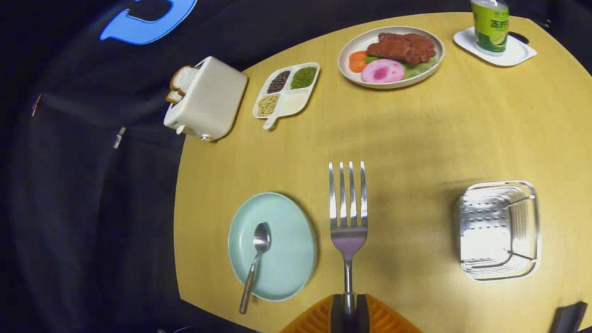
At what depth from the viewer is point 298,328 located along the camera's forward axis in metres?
0.09

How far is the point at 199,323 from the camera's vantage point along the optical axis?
76.8 cm

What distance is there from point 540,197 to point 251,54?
84.0 centimetres

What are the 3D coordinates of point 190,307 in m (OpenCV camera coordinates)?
(-0.540, 0.680, 0.801)

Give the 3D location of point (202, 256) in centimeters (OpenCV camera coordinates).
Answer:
(-25.5, 24.7, 52.9)

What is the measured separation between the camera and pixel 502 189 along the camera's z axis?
7.01 inches

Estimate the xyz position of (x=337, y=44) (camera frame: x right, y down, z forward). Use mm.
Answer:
(77, -353, 499)

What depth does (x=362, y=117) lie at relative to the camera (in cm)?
37.5

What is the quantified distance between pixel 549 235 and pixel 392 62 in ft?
1.34

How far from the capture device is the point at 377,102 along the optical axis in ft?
1.21

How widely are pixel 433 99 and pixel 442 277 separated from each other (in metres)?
0.31

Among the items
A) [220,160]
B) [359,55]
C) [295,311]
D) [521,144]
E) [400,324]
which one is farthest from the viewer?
[220,160]

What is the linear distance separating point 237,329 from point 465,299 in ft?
3.50

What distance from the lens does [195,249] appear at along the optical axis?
55.6 cm

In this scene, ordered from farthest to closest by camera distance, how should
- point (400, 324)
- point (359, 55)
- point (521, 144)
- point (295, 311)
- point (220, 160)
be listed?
point (220, 160) > point (359, 55) > point (295, 311) > point (521, 144) > point (400, 324)

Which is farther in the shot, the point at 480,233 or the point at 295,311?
the point at 295,311

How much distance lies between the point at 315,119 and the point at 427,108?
204mm

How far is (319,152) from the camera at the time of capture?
40.4 cm

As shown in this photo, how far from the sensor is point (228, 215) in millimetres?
503

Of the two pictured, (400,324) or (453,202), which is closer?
(400,324)

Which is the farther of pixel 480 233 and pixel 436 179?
pixel 436 179

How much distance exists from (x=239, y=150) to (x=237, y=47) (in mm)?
427

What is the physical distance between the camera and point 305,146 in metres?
0.43
